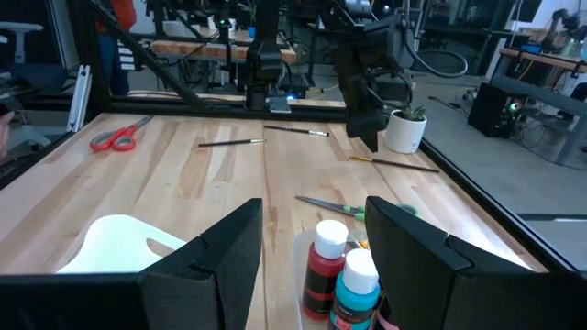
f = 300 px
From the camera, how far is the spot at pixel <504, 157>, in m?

2.767

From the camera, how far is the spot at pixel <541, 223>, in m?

1.919

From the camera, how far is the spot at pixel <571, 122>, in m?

2.835

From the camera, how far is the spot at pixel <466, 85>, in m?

4.905

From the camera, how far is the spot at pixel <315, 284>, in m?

0.257

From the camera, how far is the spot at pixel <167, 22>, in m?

1.721

